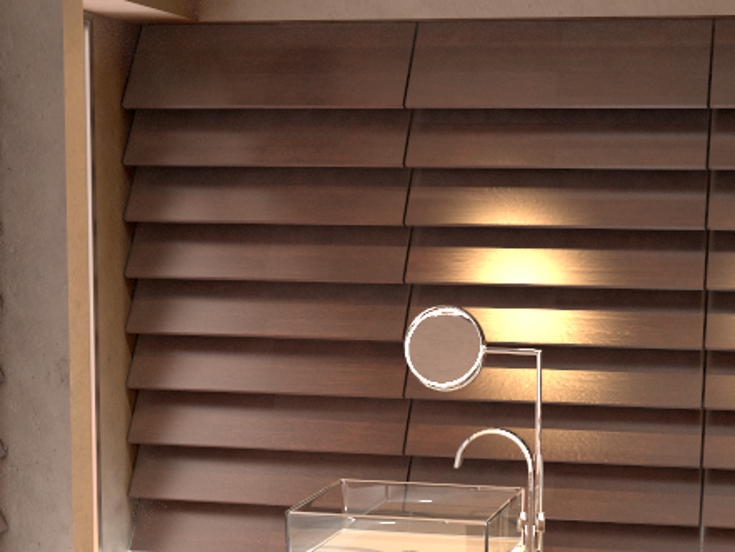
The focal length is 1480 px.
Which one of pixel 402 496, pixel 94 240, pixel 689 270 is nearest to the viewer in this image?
pixel 402 496

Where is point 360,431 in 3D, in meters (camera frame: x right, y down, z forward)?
(-0.02, 0.52, 4.96)

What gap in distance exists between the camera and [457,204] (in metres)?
4.82

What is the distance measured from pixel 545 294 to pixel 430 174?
21.7 inches

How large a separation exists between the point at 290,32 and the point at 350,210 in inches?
25.9

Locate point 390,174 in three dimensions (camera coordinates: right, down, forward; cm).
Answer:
(8, -34, 494)

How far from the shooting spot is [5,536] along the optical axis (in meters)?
3.87

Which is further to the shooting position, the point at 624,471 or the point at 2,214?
the point at 624,471

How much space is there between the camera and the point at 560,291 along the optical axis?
188 inches

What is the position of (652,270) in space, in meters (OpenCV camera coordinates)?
(0.90, -0.02, 4.63)

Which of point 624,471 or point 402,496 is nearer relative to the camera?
point 402,496

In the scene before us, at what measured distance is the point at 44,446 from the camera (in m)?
3.83

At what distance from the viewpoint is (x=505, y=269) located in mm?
4772

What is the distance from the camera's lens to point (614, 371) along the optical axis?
4.71 m

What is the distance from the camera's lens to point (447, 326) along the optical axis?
3.17 metres

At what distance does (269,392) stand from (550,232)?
1090mm

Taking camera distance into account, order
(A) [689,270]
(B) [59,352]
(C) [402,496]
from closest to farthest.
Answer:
(C) [402,496]
(B) [59,352]
(A) [689,270]

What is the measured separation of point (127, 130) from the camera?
5.18m

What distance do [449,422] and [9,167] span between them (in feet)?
5.73

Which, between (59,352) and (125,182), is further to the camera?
(125,182)

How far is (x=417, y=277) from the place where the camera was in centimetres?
485

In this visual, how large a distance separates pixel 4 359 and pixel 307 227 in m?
1.44

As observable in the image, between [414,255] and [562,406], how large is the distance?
69 centimetres
